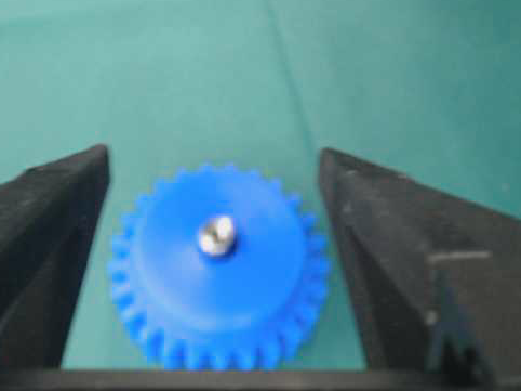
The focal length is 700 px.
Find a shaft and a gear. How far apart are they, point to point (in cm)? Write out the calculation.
Shaft: at (216, 235), depth ~ 23.8 cm
Gear: at (216, 304), depth ~ 23.0 cm
Gap in the image plane ~ 2.2 cm
Depth gap = 23.8 - 23.0 = 0.8 cm
Distance = sqrt(gap in the image plane**2 + depth gap**2) = sqrt(2.2**2 + 0.8**2) = 2.3 cm
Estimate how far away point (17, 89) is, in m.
0.329
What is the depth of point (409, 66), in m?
0.335
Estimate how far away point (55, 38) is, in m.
0.345
